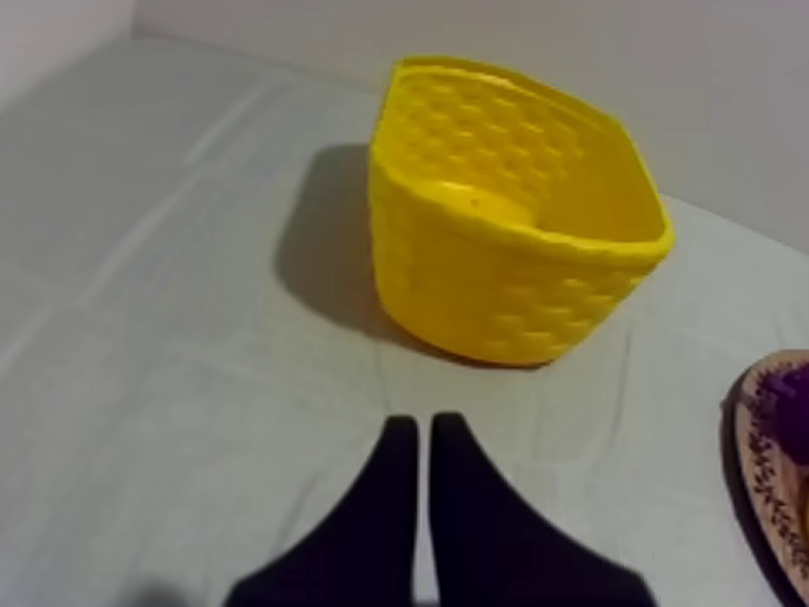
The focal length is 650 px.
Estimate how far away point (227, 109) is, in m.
0.57
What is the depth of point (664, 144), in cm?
65.4
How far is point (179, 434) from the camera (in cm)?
30.9
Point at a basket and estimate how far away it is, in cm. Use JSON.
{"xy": [531, 187], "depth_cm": 54.5}
